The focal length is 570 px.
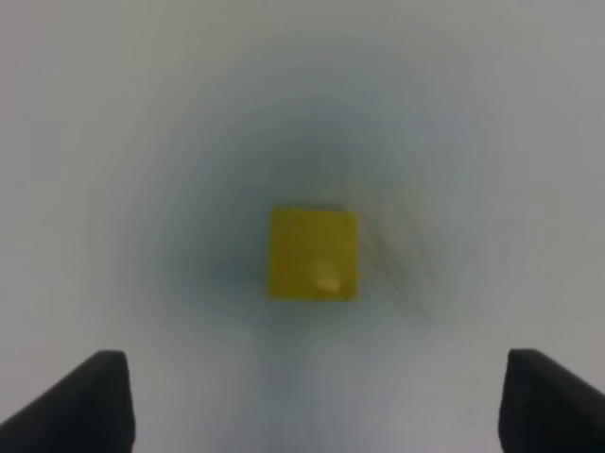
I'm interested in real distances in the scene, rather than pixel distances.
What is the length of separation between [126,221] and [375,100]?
5.76 inches

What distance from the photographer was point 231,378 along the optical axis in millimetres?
302

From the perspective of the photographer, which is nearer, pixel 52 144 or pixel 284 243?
pixel 284 243

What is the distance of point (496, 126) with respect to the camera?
0.305 meters

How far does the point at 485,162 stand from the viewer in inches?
11.99

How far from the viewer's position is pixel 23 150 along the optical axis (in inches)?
11.98

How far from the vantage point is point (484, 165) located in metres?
0.304

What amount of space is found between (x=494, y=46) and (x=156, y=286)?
21.8 cm

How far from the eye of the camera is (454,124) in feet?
1.000

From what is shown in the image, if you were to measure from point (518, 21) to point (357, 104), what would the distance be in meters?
0.095

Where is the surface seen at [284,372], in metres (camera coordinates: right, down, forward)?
(-0.009, 0.078, 0.302)

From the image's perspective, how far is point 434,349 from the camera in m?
0.303

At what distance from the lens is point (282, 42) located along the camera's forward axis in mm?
306

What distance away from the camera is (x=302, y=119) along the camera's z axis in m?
0.305

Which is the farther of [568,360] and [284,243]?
[568,360]

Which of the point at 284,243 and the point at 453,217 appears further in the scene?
the point at 453,217

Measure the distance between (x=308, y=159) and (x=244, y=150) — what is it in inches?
1.35

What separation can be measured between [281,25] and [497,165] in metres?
0.136

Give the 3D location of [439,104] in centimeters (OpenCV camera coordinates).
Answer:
(7.3, -6.3, 30.5)

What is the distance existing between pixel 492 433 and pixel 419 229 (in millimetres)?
112

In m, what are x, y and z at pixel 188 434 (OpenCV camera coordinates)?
(-0.059, 0.110, 0.301)
